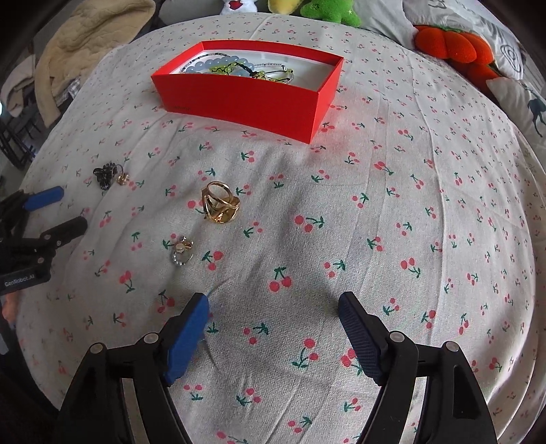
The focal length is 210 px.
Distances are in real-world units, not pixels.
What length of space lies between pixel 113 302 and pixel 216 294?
7.9 cm

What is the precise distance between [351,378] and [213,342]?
0.08 metres

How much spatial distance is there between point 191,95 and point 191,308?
0.612ft

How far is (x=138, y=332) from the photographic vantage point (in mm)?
103

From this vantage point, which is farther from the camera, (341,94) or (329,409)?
(341,94)

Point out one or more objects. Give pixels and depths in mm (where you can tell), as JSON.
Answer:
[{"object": "red box", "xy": [246, 102], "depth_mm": 147}, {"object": "small gold ring", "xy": [122, 178]}, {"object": "beige blanket", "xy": [85, 37]}, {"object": "cloth", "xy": [375, 222], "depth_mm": 134}, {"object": "large gold ring", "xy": [220, 204]}, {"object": "small pearl ring", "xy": [182, 254]}]

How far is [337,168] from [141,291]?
0.17 m

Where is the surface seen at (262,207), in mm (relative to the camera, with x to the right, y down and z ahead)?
(-8, -22, 141)

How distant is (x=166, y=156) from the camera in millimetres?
159

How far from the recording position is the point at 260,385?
0.09 meters

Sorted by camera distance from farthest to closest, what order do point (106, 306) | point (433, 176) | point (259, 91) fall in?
1. point (433, 176)
2. point (259, 91)
3. point (106, 306)

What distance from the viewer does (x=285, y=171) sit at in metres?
0.15

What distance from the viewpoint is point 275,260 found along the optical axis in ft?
0.42

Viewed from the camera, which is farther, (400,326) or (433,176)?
(433,176)

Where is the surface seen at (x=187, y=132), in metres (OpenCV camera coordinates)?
(-0.082, -0.103, 0.168)

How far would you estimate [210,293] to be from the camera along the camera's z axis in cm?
11.8

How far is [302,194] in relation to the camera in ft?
0.46

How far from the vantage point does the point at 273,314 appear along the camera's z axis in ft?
0.37
